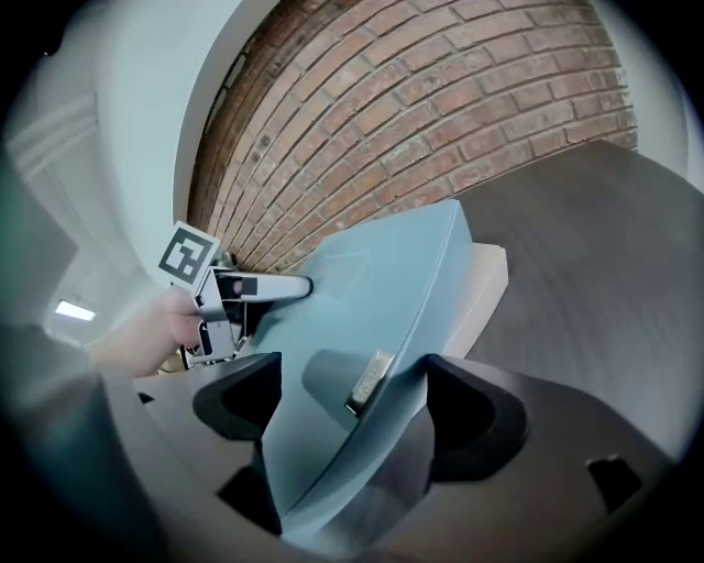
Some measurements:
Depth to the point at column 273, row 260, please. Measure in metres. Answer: about 0.761 metres
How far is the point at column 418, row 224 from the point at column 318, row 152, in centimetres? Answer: about 40.6 centimetres
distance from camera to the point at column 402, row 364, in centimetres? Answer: about 9.2 centimetres
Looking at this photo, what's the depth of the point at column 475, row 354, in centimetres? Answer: about 14.1 centimetres
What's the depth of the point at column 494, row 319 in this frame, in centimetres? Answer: about 14.7 centimetres
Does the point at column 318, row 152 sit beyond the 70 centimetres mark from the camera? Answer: no
